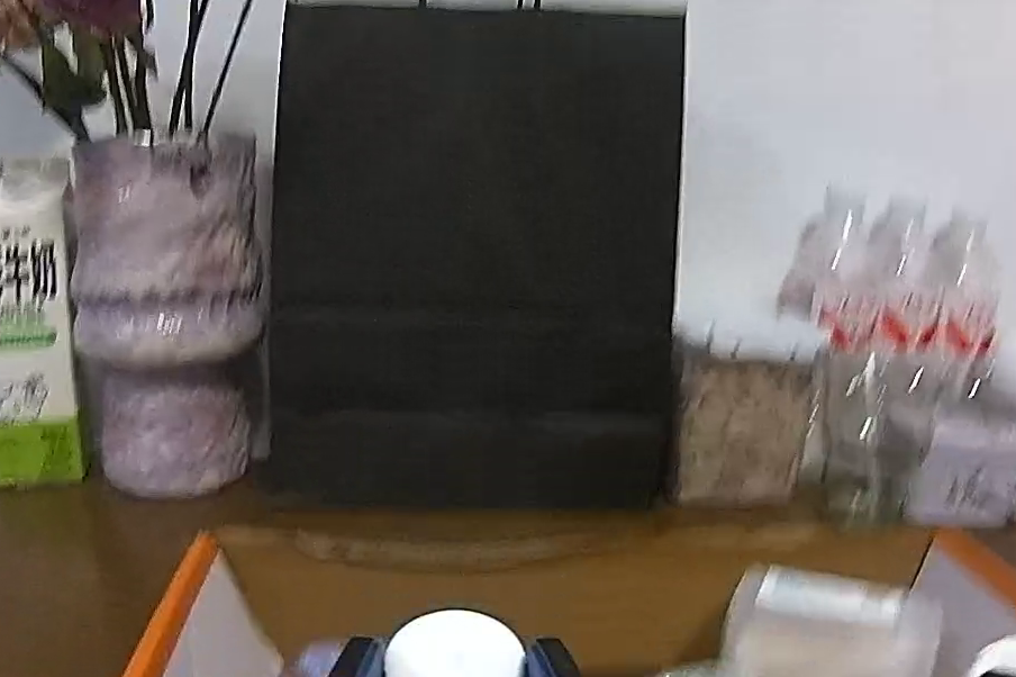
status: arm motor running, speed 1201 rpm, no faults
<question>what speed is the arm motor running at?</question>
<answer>1201 rpm</answer>
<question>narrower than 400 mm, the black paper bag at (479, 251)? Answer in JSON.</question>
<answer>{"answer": true}</answer>
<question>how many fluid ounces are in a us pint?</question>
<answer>16 fluid ounces</answer>
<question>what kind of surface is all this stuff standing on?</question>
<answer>it's standing on a brown tabletop in front of a pale wall.</answer>
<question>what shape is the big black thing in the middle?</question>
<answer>it's an upright rectangle.</answer>
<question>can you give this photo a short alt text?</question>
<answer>a blurry view of a tabletop with flowers in a vase, a black bag, clear bottles and a milk carton against a pale wall.</answer>
